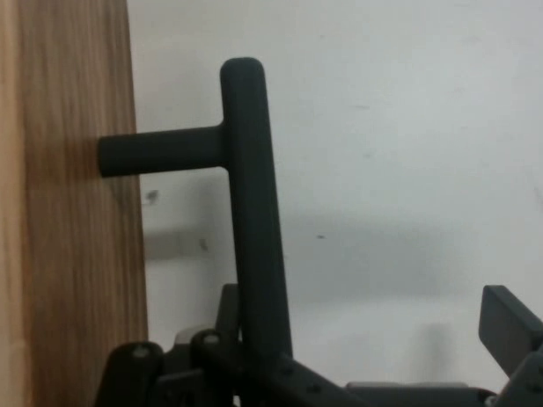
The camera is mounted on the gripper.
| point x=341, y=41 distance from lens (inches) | 10.2 |
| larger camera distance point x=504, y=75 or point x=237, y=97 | point x=504, y=75 |
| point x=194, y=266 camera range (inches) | 9.5 |
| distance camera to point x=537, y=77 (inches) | 9.9 |
